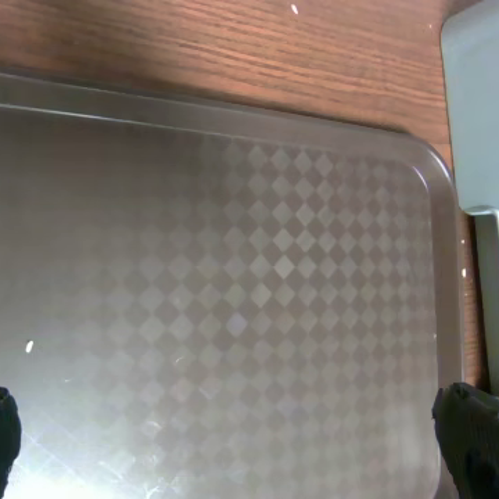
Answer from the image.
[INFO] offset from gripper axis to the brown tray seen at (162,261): 1.4 in to the left; 1.9 in down
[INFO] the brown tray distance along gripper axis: 6.4 in
